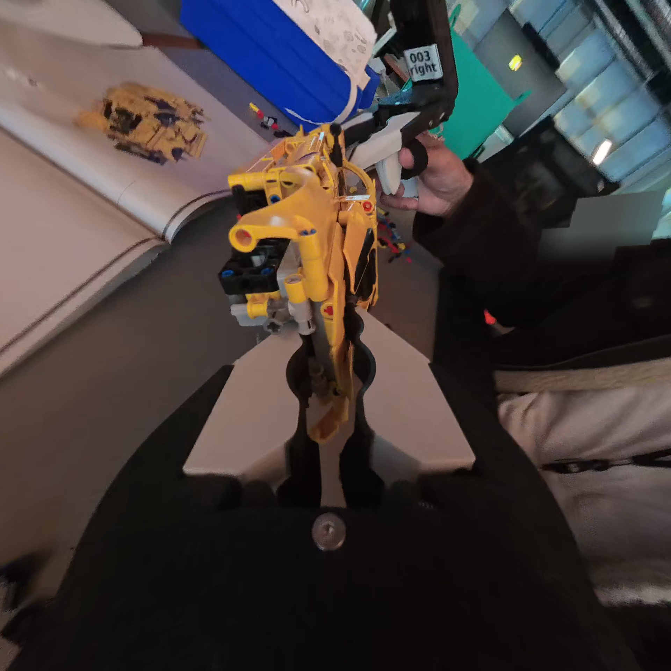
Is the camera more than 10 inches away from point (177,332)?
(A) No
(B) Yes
A

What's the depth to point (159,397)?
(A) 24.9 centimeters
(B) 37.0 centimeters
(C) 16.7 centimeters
C

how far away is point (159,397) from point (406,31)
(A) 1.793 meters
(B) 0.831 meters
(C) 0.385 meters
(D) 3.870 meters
C

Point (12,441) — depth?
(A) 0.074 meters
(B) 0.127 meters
B

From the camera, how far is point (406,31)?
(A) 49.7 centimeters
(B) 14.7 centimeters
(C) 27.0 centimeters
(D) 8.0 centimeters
C

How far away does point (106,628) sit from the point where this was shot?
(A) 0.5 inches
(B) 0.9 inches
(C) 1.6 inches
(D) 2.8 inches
C

